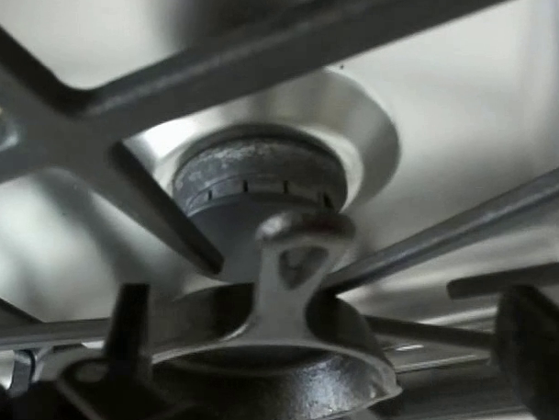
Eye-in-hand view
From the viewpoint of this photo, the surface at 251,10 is 20.8 centimetres away.
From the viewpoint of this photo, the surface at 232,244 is 23.0 centimetres away.
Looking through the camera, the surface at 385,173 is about 27.0 centimetres away.
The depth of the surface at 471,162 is 26.7 centimetres.
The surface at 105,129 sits 14.3 centimetres from the camera.
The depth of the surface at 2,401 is 10.5 centimetres.
